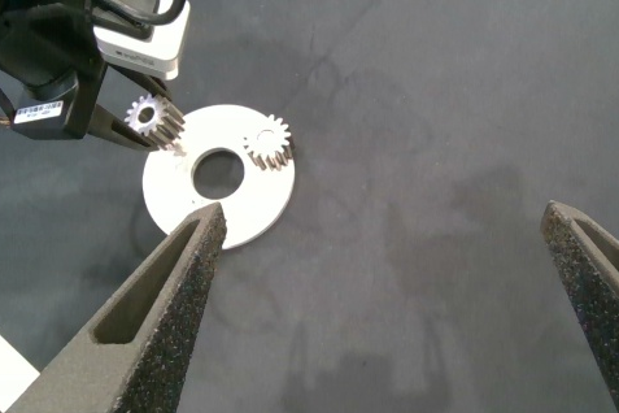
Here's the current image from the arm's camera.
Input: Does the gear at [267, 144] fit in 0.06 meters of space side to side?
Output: yes
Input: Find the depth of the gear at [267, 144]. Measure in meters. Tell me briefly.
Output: It's about 0.368 meters away.
